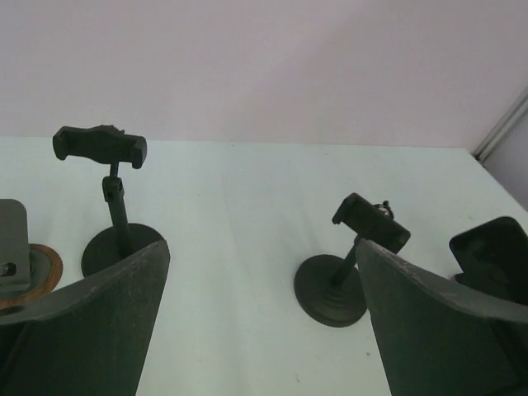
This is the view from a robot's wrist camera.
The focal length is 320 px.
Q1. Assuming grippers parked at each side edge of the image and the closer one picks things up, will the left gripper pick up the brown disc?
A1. yes

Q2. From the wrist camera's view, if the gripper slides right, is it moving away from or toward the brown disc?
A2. away from

